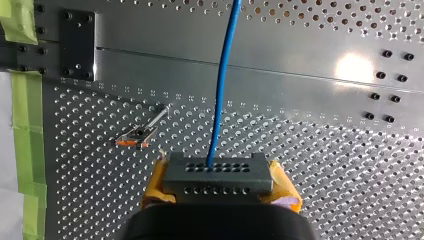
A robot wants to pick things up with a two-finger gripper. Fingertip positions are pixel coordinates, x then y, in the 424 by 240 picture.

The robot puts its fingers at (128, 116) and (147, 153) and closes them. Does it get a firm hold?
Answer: Yes

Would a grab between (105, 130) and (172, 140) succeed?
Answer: Yes

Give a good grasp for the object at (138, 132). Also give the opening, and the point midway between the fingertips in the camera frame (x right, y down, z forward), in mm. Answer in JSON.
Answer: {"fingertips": [[105, 129], [171, 142]], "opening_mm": 75, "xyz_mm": [-84, 8, 338]}

